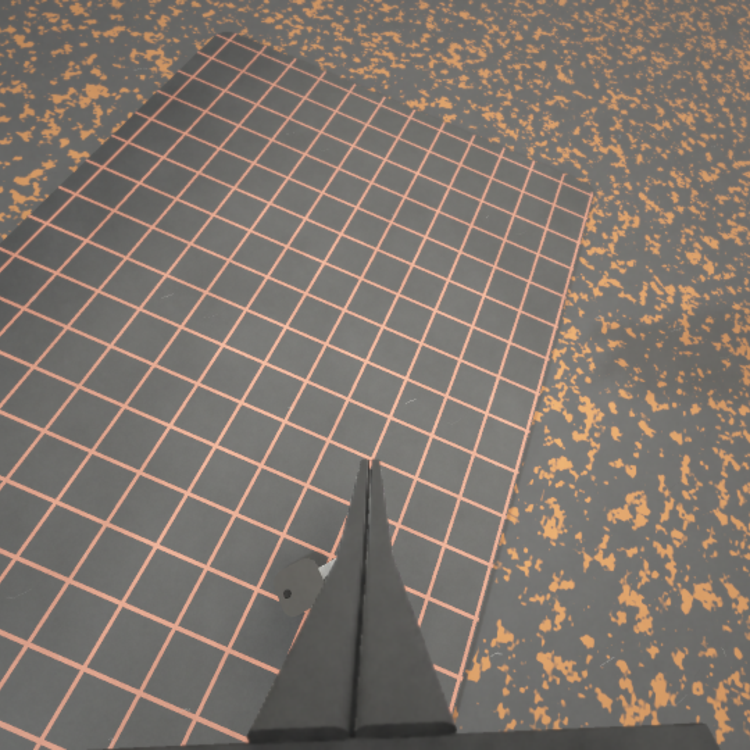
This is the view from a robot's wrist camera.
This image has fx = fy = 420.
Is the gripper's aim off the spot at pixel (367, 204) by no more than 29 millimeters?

no

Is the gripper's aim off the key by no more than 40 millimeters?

no

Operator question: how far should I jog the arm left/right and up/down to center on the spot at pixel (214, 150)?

left by 117 millimeters, up by 90 millimeters

